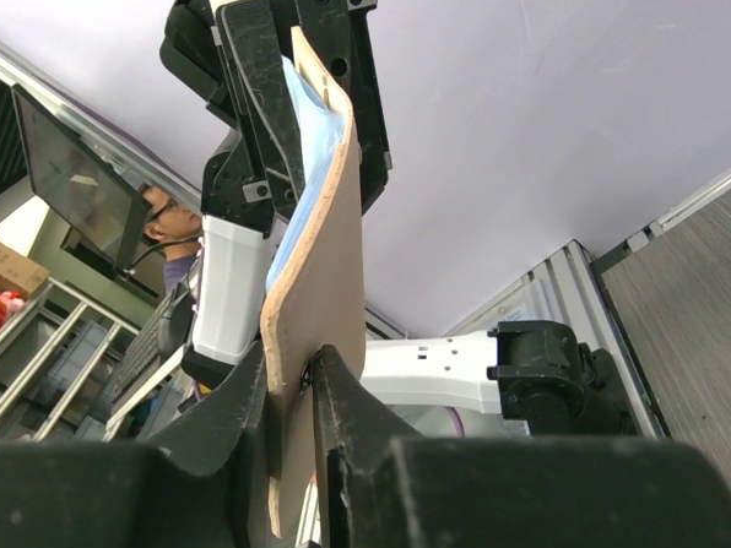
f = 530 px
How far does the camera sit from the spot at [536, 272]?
31.1 inches
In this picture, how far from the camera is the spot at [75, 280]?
156.0 inches
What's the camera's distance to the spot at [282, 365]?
4.6 inches
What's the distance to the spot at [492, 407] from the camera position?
18.9 inches
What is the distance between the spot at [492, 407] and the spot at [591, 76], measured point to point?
16.0 inches
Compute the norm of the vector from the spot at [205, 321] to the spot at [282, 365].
14.8 inches
